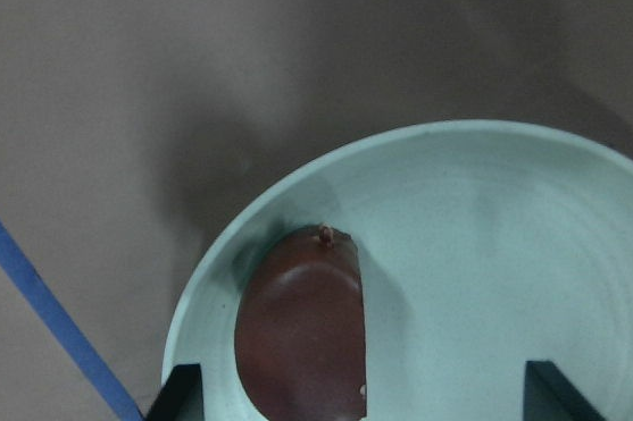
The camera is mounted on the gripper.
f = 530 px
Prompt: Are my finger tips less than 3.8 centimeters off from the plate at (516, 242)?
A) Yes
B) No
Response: B

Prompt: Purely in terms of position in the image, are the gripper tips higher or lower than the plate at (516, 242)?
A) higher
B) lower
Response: B

